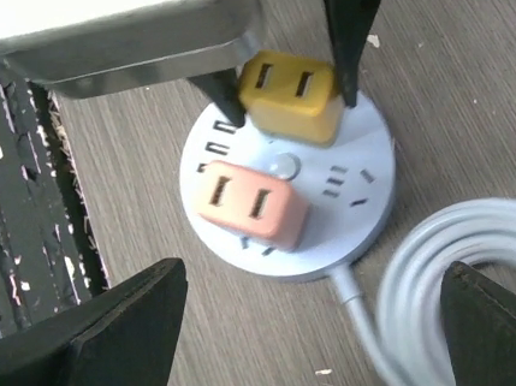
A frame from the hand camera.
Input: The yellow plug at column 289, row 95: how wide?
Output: Roughly 0.047 m
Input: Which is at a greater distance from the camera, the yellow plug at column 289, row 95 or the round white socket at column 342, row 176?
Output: The round white socket
